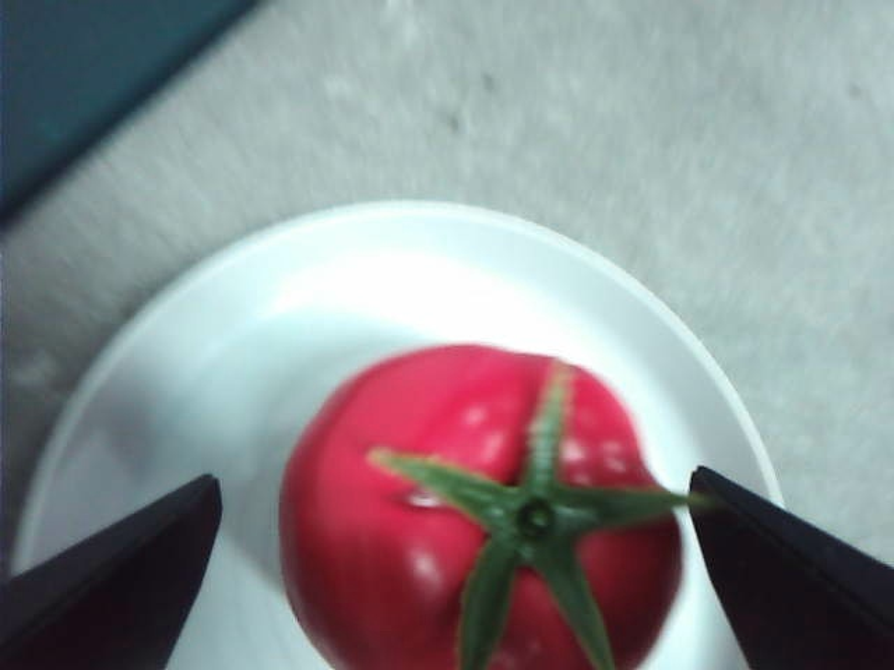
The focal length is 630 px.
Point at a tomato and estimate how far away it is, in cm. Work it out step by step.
Pixel: (383, 543)
Edge pixels: (280, 507), (671, 507)
Size in the image = 671 - 280 = 391 px
Actual size ~ 7.3 cm
Depth = focal length * actual size / size in the image = 630 * 7.3 / 391 = 11.8 cm
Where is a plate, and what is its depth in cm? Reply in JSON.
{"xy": [210, 384], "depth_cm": 17.0}
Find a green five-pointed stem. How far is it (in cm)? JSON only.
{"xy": [535, 519], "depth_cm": 10.5}
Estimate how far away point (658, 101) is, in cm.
25.0
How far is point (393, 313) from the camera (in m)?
0.19
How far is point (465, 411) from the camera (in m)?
0.12
